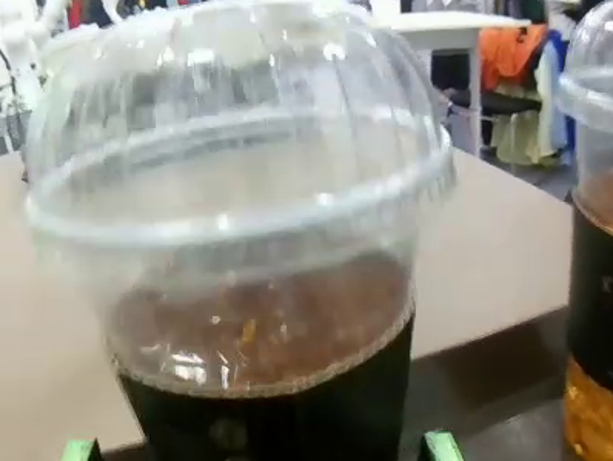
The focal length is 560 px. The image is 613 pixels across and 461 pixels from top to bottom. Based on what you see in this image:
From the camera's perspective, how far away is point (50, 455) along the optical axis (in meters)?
0.242

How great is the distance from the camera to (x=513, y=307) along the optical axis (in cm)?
31.8

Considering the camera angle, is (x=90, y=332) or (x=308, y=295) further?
(x=90, y=332)

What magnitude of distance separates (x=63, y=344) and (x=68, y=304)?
0.177 feet

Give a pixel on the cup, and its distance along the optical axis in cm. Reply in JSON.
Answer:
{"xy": [261, 339], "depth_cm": 9.5}

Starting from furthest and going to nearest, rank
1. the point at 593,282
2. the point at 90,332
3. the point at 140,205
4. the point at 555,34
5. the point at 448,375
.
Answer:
the point at 555,34
the point at 90,332
the point at 448,375
the point at 593,282
the point at 140,205

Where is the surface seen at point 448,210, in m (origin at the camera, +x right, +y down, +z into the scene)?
(0.117, -0.018, 0.452)

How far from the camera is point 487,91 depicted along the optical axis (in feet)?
9.730

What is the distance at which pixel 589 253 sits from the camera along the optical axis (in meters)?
0.173

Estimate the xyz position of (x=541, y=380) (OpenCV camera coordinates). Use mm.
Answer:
(117, 71, 253)

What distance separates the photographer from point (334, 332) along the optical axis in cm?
9.9

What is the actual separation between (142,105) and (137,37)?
0.014 metres

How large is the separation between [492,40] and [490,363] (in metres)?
2.946

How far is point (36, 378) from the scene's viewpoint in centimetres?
30.0

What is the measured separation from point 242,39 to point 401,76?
3.0 centimetres

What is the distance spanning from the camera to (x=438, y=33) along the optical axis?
214.4 centimetres

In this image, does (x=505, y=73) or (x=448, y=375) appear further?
(x=505, y=73)

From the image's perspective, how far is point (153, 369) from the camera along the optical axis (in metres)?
0.100
